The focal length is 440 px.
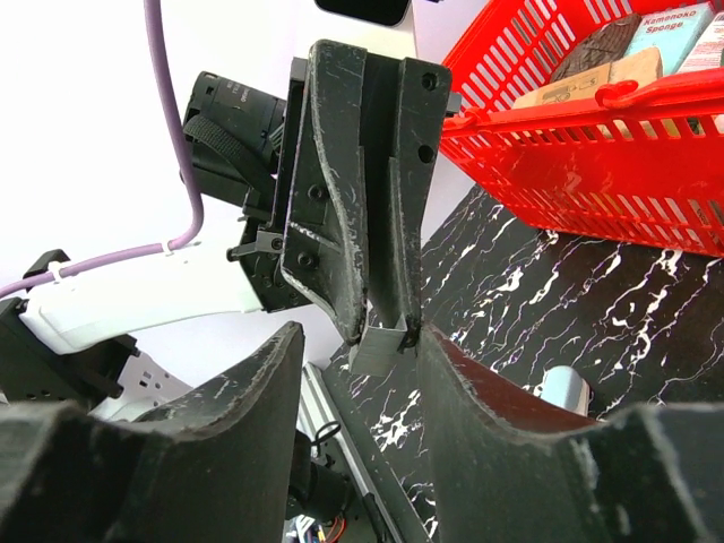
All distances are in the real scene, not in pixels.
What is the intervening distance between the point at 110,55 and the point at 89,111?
0.08 meters

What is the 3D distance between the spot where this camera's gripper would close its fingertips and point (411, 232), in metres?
0.04

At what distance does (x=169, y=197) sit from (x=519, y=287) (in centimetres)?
51.6

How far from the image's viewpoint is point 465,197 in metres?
0.80

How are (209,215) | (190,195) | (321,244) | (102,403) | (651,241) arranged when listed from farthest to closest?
(209,215) → (651,241) → (102,403) → (190,195) → (321,244)

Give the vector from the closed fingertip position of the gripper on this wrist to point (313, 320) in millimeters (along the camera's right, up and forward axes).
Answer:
(-97, -64, 688)

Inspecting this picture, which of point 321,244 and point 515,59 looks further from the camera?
point 515,59

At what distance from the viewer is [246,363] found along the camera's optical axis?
0.10 meters

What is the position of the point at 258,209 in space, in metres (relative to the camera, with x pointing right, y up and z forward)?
(-0.069, 0.043, 0.285)

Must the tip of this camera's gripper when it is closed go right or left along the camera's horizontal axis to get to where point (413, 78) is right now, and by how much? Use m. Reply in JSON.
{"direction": "right", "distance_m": 0.021}

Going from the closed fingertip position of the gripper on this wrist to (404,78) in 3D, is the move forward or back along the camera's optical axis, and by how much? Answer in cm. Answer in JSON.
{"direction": "forward", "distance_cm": 3.0}

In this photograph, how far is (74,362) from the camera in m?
0.35

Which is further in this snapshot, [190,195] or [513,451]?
[190,195]

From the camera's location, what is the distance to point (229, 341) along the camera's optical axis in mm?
802

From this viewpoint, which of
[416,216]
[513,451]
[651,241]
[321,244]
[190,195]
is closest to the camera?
[513,451]

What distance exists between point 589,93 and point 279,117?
34.4 cm

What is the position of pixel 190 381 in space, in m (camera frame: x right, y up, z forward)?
(-0.320, -0.192, 0.804)

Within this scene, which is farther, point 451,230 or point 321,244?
point 451,230

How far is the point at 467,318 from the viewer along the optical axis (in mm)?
622

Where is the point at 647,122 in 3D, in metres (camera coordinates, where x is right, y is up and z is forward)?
(0.193, 0.106, 0.301)

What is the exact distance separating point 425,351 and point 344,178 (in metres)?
0.07

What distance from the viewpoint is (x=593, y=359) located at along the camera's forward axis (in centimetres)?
45.5

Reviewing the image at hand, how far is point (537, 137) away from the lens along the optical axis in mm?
392

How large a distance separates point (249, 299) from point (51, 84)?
47.6 cm

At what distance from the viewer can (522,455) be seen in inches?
1.86

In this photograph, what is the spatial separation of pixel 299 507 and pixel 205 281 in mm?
350

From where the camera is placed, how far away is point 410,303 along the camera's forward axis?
0.464 ft
